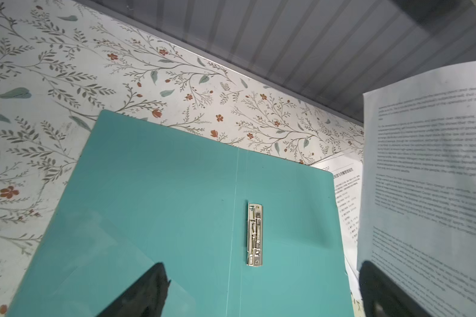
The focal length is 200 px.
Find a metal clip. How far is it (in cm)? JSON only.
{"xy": [255, 208], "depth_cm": 37.7}
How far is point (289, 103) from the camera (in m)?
0.56
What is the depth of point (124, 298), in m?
0.07
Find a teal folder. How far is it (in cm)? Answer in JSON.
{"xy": [160, 189], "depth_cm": 31.7}
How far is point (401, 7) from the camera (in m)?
0.42
